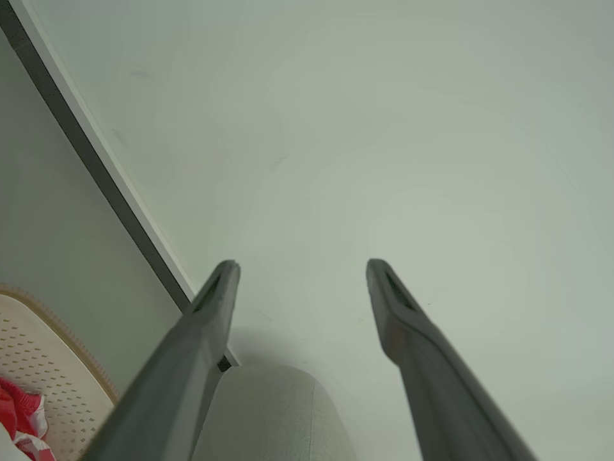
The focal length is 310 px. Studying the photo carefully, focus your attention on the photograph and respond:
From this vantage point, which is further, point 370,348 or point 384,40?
point 370,348

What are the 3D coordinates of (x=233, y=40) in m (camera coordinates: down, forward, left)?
(-0.294, 0.488, 0.114)

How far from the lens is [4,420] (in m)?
0.328

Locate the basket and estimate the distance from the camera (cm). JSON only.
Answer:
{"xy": [33, 358], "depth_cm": 35.4}

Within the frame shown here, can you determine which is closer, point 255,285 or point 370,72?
point 370,72

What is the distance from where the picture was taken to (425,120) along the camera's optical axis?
20.73 inches

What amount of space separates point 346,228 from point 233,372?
430 mm

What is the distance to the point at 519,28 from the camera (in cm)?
45.4

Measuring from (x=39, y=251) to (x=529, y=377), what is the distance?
3.697 ft

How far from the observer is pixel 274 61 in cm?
49.9

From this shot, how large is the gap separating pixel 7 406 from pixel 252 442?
38.3 cm

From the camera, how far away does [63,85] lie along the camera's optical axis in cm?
52.4

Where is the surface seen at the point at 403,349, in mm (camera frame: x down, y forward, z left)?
(30, 77, -24)

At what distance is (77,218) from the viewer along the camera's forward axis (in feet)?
1.838

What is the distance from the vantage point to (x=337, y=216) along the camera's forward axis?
626 mm

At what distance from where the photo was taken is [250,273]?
2.342ft

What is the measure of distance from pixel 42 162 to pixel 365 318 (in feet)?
2.373

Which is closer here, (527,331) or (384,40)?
(384,40)
